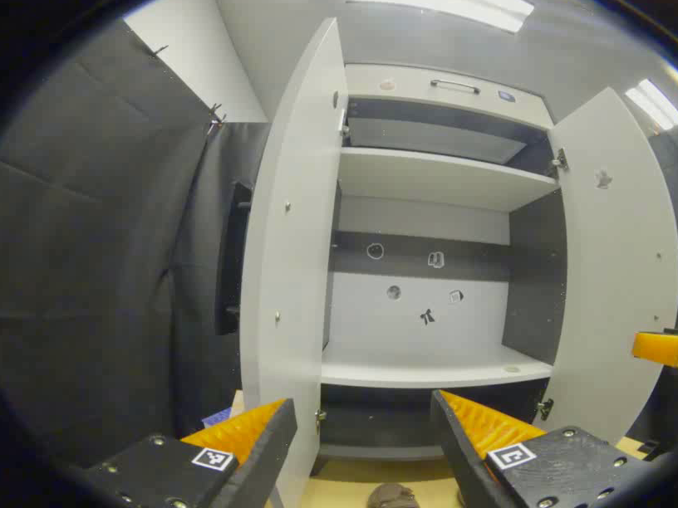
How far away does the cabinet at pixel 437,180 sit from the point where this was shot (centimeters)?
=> about 52.6 centimeters
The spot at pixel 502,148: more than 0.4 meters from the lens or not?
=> yes
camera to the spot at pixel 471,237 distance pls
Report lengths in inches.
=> about 25.0 inches
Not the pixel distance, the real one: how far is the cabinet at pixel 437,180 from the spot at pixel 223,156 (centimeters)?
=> about 108.5 centimeters
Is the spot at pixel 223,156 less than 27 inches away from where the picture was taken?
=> no
